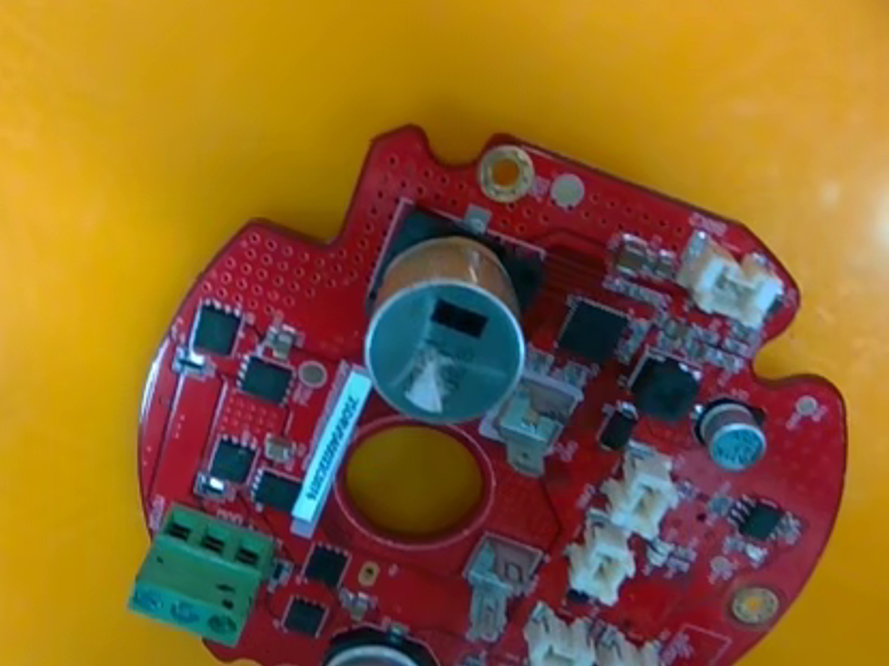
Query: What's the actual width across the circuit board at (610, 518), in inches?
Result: 3.5in
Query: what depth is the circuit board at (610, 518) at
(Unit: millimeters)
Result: I'd say 104mm.
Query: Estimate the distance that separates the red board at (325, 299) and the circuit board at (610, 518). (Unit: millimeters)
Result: approx 44mm
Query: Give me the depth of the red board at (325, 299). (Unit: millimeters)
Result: I'd estimate 101mm.
